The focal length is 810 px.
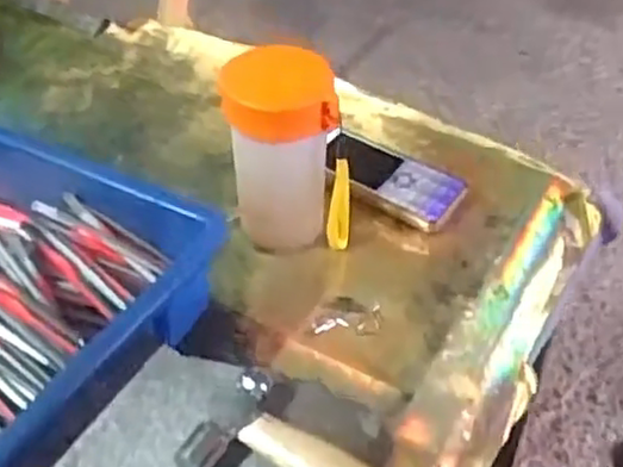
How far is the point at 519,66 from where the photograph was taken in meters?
1.630

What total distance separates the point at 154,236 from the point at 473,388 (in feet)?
0.728

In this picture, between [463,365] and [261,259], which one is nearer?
[463,365]

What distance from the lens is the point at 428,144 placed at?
66.0 centimetres

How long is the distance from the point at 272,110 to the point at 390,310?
158 millimetres

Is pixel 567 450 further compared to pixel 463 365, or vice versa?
pixel 567 450

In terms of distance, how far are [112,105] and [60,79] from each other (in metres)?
0.056

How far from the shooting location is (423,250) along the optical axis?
585mm

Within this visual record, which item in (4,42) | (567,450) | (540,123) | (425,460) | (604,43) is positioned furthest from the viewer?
(604,43)

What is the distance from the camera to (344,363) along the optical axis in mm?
505

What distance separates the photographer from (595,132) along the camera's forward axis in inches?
56.66

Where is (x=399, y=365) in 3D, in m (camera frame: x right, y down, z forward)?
(0.056, 0.083, 0.509)

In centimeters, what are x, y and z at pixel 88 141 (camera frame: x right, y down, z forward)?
(-18.6, -7.7, 67.8)

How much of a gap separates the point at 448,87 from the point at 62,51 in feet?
3.545

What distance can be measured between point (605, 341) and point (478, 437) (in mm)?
770

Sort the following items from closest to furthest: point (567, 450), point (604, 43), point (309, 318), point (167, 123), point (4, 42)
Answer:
point (309, 318) < point (167, 123) < point (4, 42) < point (567, 450) < point (604, 43)

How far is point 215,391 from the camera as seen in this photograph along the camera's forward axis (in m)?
0.422

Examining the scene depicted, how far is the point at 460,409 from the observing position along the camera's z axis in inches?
19.60

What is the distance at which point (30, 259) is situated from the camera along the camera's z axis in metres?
0.483

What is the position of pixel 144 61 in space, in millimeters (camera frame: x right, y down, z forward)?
(-155, -160, 750)

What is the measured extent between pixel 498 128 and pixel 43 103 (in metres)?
1.143

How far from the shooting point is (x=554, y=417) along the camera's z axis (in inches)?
43.82

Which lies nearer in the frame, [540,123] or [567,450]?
[567,450]
